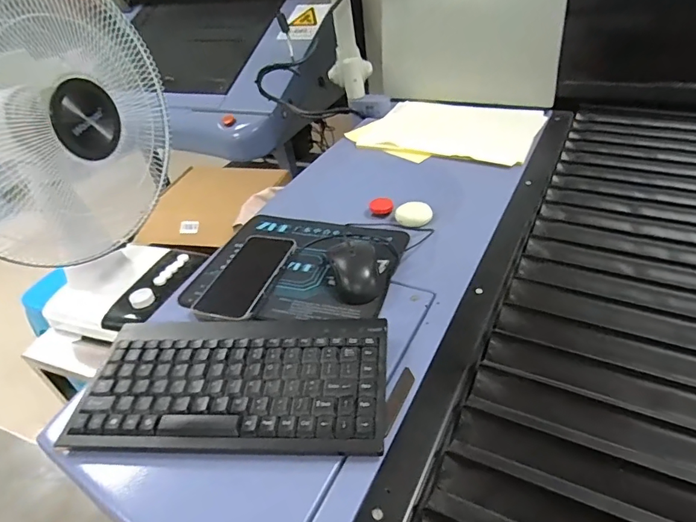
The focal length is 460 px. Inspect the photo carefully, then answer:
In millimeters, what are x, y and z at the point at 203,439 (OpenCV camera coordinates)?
(-126, 155, 397)

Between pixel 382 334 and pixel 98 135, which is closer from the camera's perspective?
pixel 382 334

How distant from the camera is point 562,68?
36.74 inches

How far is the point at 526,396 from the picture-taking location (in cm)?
42.2

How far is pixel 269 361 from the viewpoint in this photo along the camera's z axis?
17.89 inches

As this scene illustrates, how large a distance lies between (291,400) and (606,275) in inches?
15.30

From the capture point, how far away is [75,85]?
75.0 cm

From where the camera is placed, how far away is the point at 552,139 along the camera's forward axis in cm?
84.0

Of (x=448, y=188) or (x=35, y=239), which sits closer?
(x=448, y=188)

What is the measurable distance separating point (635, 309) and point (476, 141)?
45.9 cm

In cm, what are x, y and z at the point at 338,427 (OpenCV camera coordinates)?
(-0.8, 14.4, 39.2)

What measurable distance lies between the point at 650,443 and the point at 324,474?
27.5 centimetres

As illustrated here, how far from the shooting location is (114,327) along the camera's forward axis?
932mm

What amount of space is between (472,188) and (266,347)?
0.443m

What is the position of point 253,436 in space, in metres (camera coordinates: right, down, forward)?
(-0.081, 0.152, 0.395)

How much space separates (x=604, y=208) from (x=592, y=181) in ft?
0.257

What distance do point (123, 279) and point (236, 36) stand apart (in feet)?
4.234

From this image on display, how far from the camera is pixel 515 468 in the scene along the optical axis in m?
0.384

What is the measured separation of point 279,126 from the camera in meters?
1.618

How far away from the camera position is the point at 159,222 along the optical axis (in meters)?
1.212

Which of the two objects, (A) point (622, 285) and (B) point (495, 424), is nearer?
(B) point (495, 424)

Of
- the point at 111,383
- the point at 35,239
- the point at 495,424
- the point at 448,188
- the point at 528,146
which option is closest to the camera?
the point at 495,424

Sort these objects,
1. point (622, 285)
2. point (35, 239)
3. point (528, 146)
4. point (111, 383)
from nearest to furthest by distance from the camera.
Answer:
1. point (111, 383)
2. point (622, 285)
3. point (528, 146)
4. point (35, 239)
